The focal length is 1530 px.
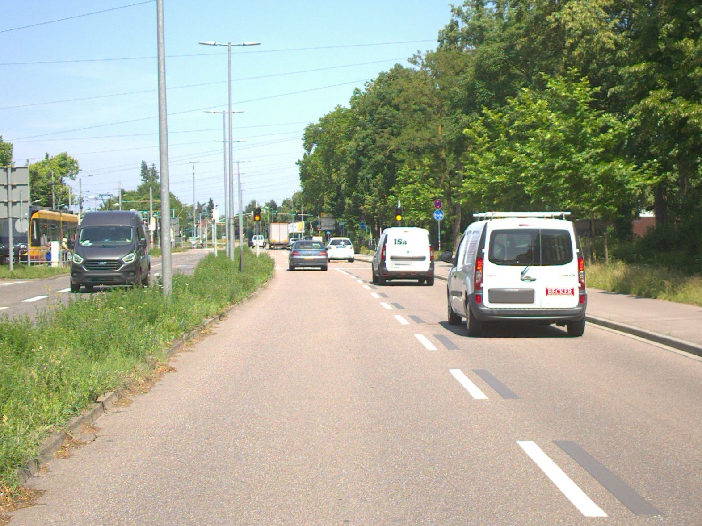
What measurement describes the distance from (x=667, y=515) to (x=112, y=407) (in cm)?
576

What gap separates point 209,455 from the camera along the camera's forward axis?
34.4ft

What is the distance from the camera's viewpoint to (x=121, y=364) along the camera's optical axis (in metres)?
14.8

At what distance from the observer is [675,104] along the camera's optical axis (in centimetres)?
4325

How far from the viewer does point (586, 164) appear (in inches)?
1716

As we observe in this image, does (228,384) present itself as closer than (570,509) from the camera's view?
No

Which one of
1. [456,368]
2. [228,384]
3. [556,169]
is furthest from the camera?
[556,169]

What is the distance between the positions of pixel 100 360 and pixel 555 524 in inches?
308

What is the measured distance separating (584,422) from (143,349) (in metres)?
5.84

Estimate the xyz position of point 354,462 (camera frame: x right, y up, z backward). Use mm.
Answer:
(20, -1330, -10269)

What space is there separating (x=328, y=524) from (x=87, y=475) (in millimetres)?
2168

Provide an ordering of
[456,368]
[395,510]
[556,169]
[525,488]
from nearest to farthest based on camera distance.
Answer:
[395,510]
[525,488]
[456,368]
[556,169]

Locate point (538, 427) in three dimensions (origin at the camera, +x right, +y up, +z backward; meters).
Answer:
(1.48, -1.29, -12.11)

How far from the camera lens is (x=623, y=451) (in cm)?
1078

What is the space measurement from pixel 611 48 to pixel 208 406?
40.6 meters

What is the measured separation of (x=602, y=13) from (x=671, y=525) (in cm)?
4480

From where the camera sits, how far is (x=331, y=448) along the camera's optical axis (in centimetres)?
1076

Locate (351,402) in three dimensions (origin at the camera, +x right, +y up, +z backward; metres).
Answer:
(0.00, -1.26, -13.83)

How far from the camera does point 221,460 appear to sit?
10225 millimetres

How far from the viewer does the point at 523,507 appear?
27.8ft

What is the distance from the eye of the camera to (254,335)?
2288 centimetres

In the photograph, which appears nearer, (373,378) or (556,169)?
(373,378)

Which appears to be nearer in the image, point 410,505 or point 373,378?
point 410,505
